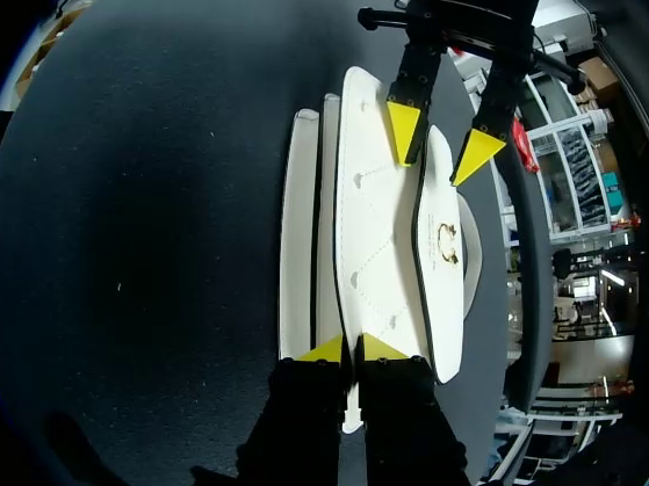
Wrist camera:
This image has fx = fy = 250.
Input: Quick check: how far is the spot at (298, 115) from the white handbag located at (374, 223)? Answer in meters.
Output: 0.106 meters.
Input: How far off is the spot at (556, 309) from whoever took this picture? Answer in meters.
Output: 3.535 meters.
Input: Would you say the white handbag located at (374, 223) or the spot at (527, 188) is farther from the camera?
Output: The spot at (527, 188).
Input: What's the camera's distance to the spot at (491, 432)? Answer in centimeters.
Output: 30.9 centimeters.
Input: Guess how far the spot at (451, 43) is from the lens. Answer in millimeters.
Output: 96 millimeters.
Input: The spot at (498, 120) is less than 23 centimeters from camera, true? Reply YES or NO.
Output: YES.
